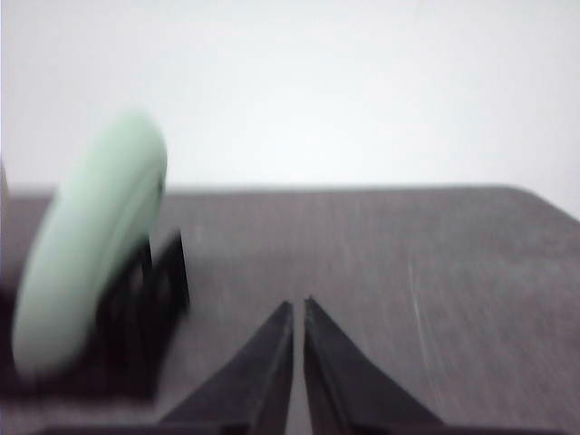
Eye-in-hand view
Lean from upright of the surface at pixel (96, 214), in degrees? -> 3 deg
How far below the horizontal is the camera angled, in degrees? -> 23 deg
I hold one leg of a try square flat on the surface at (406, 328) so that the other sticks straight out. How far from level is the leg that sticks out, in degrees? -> 90 deg
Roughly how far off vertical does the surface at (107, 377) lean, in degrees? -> 13 deg
